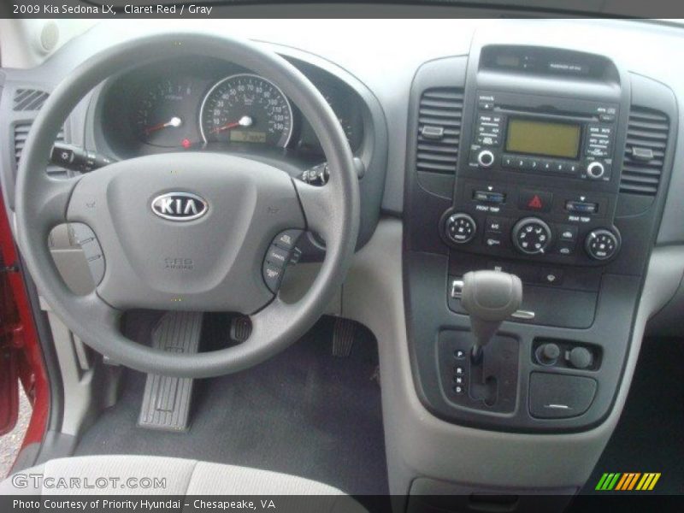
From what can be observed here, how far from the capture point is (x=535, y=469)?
4.41ft

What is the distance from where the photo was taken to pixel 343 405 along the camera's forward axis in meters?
1.92

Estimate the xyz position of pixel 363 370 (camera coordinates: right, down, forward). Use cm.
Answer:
(6, 33, 195)

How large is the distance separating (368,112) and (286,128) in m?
0.20

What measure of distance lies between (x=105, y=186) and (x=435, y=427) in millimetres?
765

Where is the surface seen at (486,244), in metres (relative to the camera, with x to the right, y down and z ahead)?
(0.28, -0.02, 1.32)

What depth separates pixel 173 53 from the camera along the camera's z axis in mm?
1022

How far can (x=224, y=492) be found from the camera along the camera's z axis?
116 centimetres

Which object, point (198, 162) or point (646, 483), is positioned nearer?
point (198, 162)

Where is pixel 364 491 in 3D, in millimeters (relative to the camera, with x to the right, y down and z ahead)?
(58, 605, 1730)

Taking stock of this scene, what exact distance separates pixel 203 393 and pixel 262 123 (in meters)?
0.89

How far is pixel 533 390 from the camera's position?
4.28 ft

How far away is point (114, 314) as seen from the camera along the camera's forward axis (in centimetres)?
120

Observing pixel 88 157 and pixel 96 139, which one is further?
pixel 96 139

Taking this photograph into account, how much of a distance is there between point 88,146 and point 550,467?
1.14 meters

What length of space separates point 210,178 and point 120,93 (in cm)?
44

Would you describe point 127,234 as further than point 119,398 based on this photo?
No

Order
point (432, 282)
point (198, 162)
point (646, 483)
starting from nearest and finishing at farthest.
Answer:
point (198, 162), point (432, 282), point (646, 483)

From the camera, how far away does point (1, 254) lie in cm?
163

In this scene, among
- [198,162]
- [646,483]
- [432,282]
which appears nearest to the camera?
[198,162]

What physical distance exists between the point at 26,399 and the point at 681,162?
2.00 m

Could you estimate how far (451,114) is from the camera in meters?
1.29

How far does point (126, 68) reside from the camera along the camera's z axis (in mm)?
1059
